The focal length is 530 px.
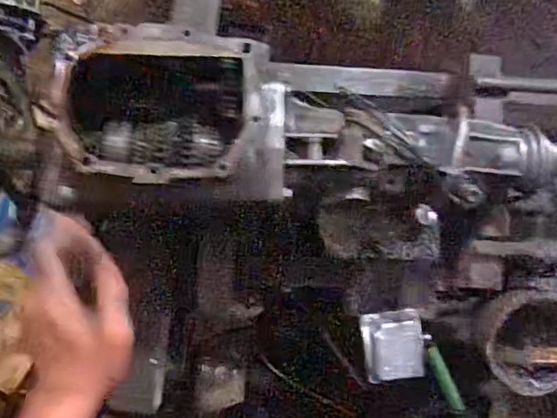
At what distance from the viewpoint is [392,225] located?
2.271ft

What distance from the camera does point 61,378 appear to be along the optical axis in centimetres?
39.8

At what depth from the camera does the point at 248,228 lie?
2.372 feet

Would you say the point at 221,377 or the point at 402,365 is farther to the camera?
the point at 221,377

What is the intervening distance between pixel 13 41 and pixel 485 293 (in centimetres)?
118.1

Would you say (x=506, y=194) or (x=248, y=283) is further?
(x=248, y=283)

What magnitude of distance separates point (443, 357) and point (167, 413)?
0.36 meters

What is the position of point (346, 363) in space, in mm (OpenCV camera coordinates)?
(92, 210, 717)

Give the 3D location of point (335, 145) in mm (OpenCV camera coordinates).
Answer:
(61, -68, 559)

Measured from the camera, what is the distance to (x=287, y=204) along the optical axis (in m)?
0.72

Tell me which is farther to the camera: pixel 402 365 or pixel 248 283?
pixel 248 283

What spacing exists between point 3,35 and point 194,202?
2.784 ft

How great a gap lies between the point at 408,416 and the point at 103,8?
1250 mm

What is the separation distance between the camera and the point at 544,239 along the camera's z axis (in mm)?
616

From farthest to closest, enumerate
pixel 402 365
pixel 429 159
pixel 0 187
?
pixel 402 365 → pixel 0 187 → pixel 429 159

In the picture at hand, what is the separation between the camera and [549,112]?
24.33 inches

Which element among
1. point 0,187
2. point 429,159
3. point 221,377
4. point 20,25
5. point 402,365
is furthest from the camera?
point 20,25

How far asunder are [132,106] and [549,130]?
0.48 meters

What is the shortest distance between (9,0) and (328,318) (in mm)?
1041

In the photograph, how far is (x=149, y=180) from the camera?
0.52m

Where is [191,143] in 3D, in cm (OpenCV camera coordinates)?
(-9.3, -7.0, 57.1)

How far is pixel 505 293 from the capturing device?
0.64 metres

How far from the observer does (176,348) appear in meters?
0.70
